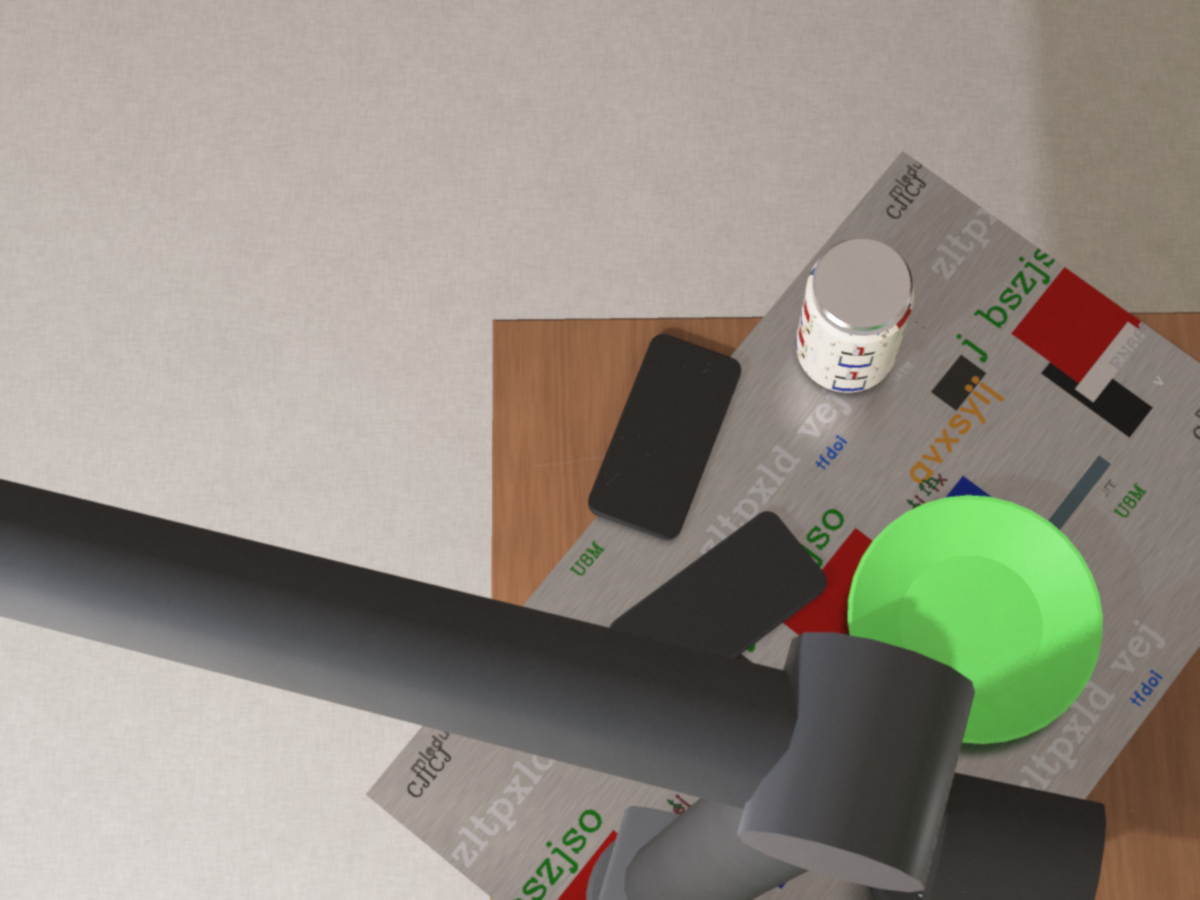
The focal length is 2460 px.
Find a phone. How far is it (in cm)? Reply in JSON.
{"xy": [731, 591], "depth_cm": 181.4}
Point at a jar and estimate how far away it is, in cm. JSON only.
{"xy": [854, 314], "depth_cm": 174.3}
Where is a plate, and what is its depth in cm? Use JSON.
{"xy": [985, 607], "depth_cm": 181.3}
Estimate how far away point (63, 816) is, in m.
2.49
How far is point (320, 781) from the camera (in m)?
2.50
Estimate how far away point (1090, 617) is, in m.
1.79
